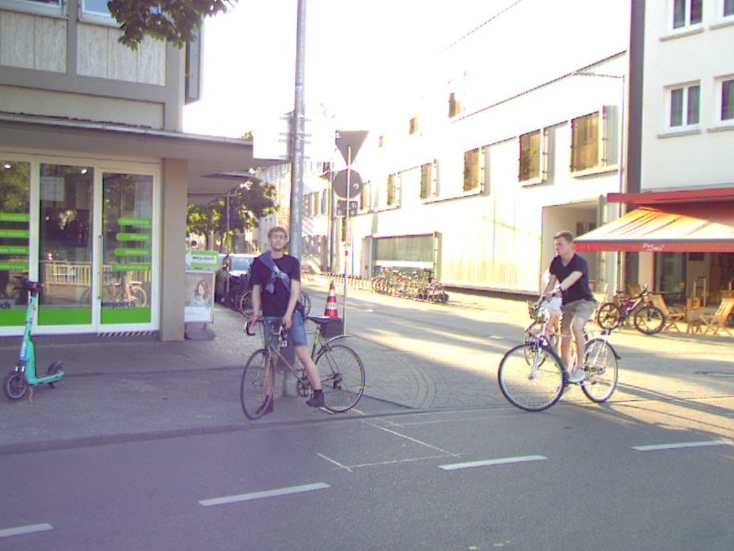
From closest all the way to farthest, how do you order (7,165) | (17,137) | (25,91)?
(17,137) < (25,91) < (7,165)

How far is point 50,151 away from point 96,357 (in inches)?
134

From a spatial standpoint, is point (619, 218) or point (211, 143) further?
point (619, 218)

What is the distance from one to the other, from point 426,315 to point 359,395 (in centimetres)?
1660

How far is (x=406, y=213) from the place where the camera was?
47995mm

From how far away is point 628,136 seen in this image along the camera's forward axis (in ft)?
90.0

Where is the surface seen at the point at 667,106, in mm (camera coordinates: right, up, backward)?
(8739, 4847, -26553)

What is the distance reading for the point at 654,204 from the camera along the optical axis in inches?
1034

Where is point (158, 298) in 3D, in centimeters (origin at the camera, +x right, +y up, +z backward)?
(-357, -37, -1383)

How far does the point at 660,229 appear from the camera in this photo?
2359 cm

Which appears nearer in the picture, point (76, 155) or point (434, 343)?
point (76, 155)

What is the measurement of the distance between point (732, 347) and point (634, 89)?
11993 millimetres

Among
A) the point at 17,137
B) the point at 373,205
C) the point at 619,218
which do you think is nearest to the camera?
the point at 17,137

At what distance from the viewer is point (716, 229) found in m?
22.1

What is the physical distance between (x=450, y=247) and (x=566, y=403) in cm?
3257

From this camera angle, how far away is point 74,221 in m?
13.3

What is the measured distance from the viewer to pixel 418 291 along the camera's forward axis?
39.1m

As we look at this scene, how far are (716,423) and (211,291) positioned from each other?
8706 millimetres

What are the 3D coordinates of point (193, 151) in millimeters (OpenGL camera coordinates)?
(-2841, 1941, -13269)

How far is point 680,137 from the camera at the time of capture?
86.1ft

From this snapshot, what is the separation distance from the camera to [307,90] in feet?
31.5

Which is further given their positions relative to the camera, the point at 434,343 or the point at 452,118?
the point at 452,118

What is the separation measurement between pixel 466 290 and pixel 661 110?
1484 cm
